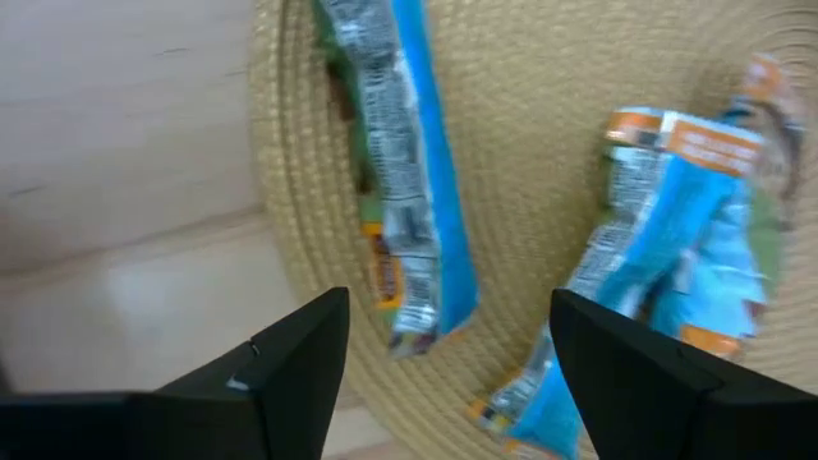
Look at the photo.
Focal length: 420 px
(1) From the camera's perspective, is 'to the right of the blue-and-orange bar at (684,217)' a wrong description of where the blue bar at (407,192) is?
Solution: Yes.
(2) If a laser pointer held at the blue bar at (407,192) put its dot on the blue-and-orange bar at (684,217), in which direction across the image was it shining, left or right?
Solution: Right.
